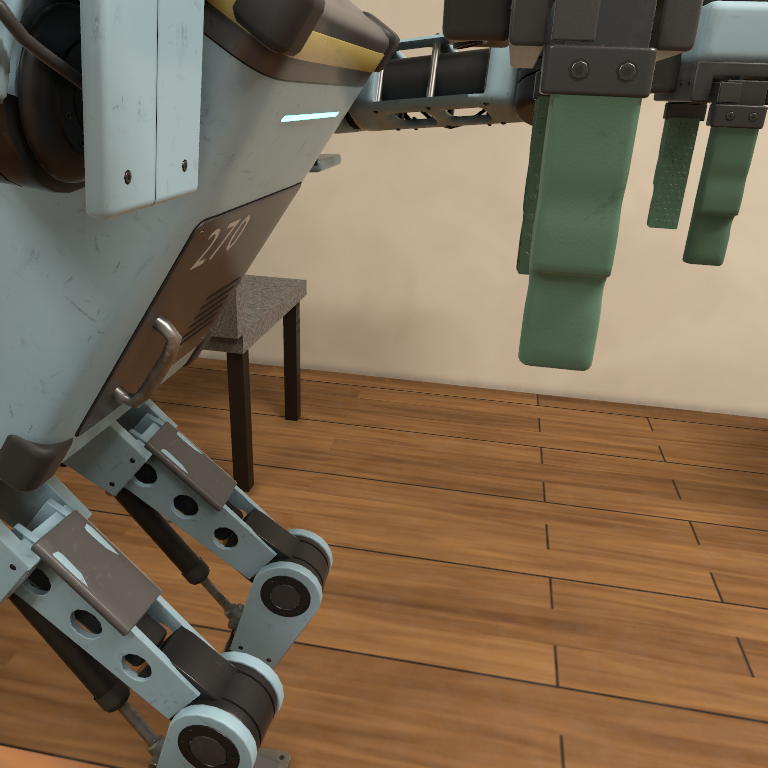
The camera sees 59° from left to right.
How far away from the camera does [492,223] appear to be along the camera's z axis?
2388 mm

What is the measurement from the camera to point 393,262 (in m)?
2.51

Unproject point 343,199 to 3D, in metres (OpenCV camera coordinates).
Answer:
(-0.147, -0.669, 2.450)

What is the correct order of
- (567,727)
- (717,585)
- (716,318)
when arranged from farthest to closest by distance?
(716,318) → (717,585) → (567,727)

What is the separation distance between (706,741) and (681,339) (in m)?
1.54

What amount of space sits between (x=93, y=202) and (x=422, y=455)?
1.84m

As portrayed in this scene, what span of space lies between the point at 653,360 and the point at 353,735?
5.892ft

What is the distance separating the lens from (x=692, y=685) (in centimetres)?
132.4

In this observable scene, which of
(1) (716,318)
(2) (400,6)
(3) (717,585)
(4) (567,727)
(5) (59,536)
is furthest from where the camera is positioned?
(1) (716,318)

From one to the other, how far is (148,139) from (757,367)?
253.2cm

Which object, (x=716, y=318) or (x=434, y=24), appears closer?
(x=434, y=24)

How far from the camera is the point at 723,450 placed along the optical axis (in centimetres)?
223.6

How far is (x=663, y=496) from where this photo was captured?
77.11 inches

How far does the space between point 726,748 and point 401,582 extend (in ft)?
2.30

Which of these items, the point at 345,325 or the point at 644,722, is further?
the point at 345,325

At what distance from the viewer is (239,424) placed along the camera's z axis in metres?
1.81

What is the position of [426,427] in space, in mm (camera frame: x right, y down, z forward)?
(145, 148, 2303)

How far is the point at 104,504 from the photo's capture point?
1.81 meters

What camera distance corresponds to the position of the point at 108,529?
1709mm

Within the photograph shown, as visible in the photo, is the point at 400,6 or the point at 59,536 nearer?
the point at 59,536

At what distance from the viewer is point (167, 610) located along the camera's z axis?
0.70 metres

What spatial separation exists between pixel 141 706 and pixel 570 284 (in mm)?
1306

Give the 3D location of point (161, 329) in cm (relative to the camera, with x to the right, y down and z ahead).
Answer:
(-18.5, -4.5, 56.2)
